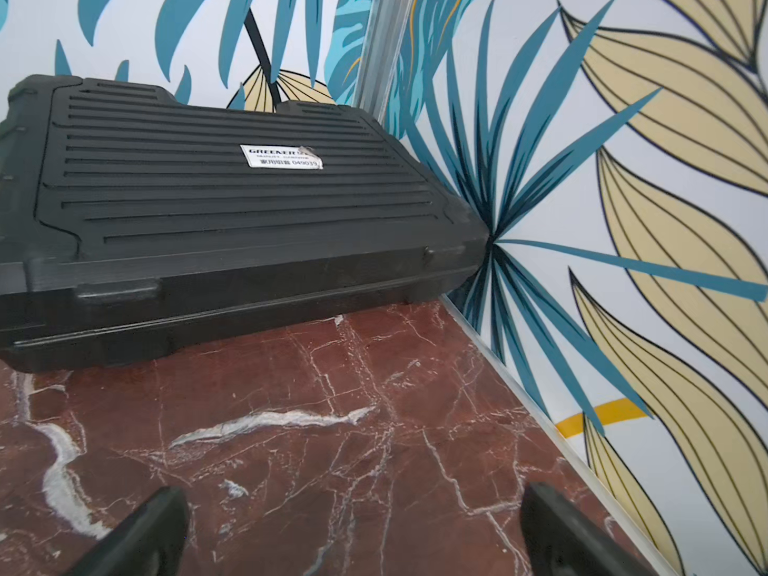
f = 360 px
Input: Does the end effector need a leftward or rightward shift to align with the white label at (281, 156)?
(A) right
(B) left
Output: B
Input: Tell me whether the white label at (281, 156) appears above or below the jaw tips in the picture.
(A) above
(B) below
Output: A
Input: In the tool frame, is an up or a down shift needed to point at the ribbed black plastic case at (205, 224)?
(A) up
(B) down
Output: A
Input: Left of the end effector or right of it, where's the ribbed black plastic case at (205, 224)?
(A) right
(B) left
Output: B
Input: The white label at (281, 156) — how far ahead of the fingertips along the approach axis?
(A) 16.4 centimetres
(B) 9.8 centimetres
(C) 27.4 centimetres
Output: C
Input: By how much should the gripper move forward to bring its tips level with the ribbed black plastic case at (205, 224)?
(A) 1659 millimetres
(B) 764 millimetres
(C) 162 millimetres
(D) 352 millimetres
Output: C
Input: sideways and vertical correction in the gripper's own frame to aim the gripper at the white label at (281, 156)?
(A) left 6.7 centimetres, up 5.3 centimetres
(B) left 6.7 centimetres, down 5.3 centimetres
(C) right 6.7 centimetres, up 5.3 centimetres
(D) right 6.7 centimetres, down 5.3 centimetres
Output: A
